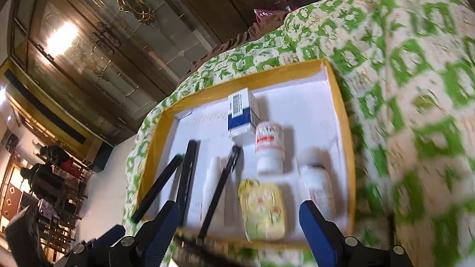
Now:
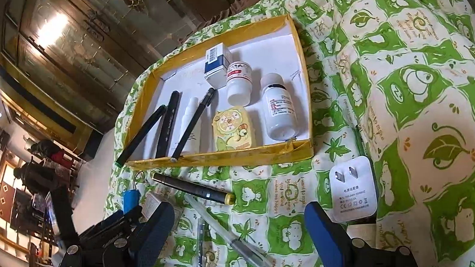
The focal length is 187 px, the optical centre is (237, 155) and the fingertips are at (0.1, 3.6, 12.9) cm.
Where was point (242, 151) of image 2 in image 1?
[274, 243]
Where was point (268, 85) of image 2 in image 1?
[307, 164]
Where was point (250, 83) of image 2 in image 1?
[283, 152]
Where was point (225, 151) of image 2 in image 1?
[256, 239]
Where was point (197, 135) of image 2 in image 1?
[221, 205]
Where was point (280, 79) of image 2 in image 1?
[319, 153]
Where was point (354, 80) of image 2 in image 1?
[405, 185]
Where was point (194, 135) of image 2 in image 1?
[218, 209]
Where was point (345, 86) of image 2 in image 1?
[390, 175]
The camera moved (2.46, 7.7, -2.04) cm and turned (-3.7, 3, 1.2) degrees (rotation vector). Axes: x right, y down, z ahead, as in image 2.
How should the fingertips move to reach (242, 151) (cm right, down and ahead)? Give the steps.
Match in image 1: (274, 243)
Lens distortion: too large to triangulate
Depth by eye: about 17.7 cm
Right of the camera = (x - centre x) * depth / focal length = (242 - 237) * 17.7 / 187 = 0.5 cm
Down from the camera = (y - centre y) * depth / focal length = (151 - 155) * 17.7 / 187 = -0.4 cm
From the fingertips = (right, down, depth) - fingertips = (0.5, -0.4, 17.7) - (0.1, 3.6, 12.9) = (0.4, -4.0, 4.8) cm
Would the fingertips close on that exact spot? no
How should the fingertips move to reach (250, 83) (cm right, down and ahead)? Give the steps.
Match in image 1: (283, 152)
Lens distortion: too large to triangulate
Depth by eye: about 23.1 cm
Right of the camera: about 1.7 cm
Down from the camera: about -9.4 cm
From the fingertips = (right, down, depth) - fingertips = (1.7, -9.4, 23.1) - (0.1, 3.6, 12.9) = (1.6, -13.0, 10.2) cm
Would the fingertips close on that exact spot? no
